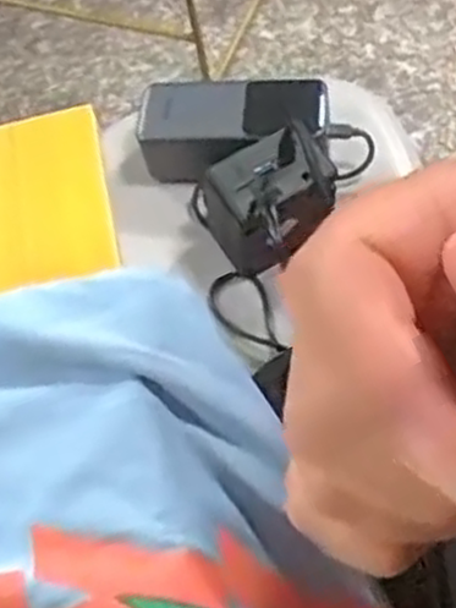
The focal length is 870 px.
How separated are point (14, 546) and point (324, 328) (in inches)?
6.33

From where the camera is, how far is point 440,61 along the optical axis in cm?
102.6

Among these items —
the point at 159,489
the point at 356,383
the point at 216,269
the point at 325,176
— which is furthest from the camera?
the point at 216,269

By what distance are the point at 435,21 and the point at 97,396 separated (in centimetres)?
91.8

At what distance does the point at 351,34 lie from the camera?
1068 millimetres

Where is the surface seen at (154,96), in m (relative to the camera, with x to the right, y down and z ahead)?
(-0.051, -0.144, 0.594)

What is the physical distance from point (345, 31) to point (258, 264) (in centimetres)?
60.8

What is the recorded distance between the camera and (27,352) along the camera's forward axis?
0.945ft

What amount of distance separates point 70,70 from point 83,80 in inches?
1.23

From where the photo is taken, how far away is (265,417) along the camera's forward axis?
0.987 feet

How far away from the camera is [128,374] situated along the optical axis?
0.944 ft

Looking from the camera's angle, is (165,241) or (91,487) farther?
(165,241)

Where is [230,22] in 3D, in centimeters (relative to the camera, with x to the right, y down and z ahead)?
(0.3, -37.2, 112.2)

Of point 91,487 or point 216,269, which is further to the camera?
point 216,269

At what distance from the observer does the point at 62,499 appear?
0.27 m

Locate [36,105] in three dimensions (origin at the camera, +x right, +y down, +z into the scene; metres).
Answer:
(-0.240, -0.248, 1.081)

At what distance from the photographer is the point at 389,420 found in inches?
5.30

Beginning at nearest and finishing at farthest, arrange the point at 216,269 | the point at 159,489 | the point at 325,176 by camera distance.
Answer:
the point at 159,489 < the point at 325,176 < the point at 216,269

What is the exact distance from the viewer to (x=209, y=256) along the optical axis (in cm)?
58.8

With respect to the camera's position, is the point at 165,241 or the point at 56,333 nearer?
the point at 56,333

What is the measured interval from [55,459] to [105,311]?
5.0 cm

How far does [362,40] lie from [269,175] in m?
0.62

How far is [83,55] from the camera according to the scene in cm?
111.1
